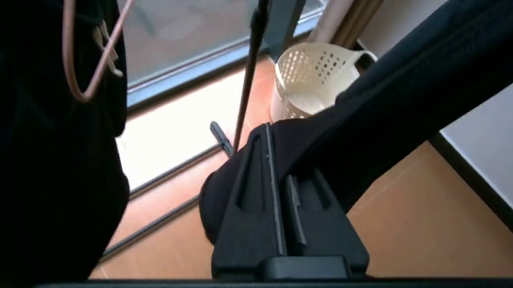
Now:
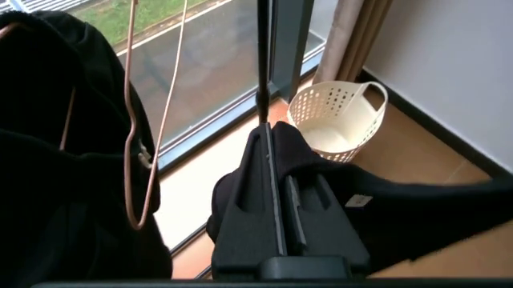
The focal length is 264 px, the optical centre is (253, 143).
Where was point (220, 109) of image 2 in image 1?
[203, 55]
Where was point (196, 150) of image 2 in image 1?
[171, 94]
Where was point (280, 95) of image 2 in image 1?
[268, 53]
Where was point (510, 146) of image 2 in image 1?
[476, 140]
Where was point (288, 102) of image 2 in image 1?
[276, 60]
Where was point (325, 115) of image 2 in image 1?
[311, 81]
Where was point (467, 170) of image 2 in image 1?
[433, 158]
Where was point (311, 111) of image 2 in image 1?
[298, 74]
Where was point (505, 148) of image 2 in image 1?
[471, 142]
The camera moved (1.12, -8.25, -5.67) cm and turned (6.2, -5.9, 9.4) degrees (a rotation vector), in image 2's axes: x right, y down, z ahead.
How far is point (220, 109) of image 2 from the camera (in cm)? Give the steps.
Match in image 1: (203, 55)
Lens distortion: small
With the camera's turn undone = (203, 55) rotated by (-6.2, 5.9, -9.4) degrees = (221, 93)
Shift in y = 93 - 109 = -16 px
Pixels from centre = 93 - 143 = -50 px
Depth = (focal length · move down - pixels from centre · move ahead) / shift = (264 · (-8.25) - (-50) · (-5.67)) / (-16) = (-2178 - 283.5) / (-16) = -2461.5 / (-16) = 153.8 cm
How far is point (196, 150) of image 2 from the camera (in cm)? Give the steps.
Match in image 1: (171, 94)
Lens distortion: small
With the camera's turn undone = (171, 94) rotated by (-6.2, 5.9, -9.4) degrees = (196, 135)
Shift in y = 135 - 150 = -15 px
Pixels from centre = 135 - 143 = -8 px
Depth = (focal length · move down - pixels from centre · move ahead) / shift = (264 · (-8.25) - (-8) · (-5.67)) / (-15) = (-2178 - 45.36) / (-15) = -2223.36 / (-15) = 148.2 cm
